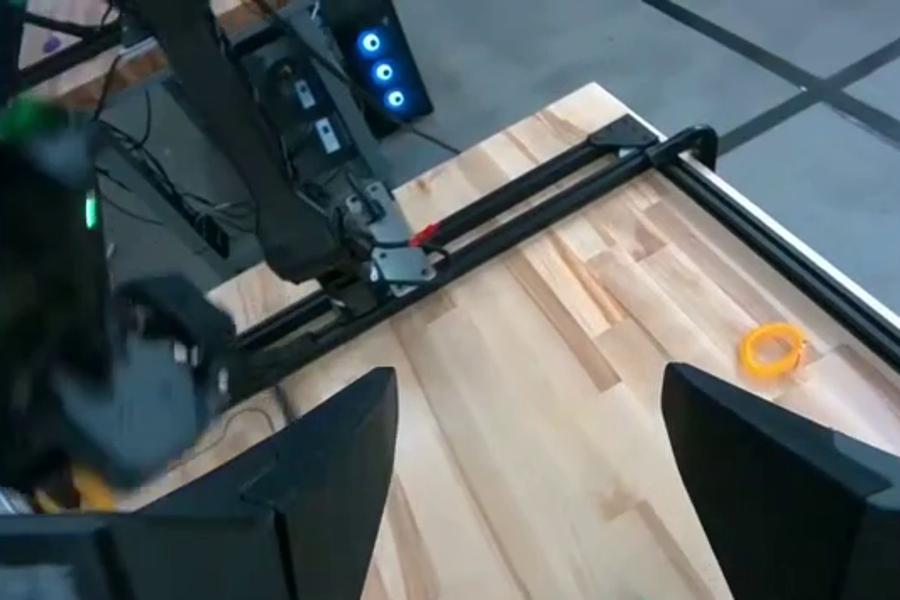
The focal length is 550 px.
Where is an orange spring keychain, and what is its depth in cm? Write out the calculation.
Pixel: (773, 352)
Edge pixels: (740, 350), (804, 350)
Size in the image = 804 - 740 = 64 px
Actual size ≈ 5.2 cm
Distance from the camera = focal length * actual size / size in the image = 550 * 5.2 / 64 = 44.7 cm
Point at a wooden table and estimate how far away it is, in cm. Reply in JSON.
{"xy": [510, 365], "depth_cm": 53.0}
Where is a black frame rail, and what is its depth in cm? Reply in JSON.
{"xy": [510, 201], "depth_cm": 63.3}
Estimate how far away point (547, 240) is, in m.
0.60
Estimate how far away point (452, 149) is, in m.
2.00
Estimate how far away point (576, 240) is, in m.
0.59
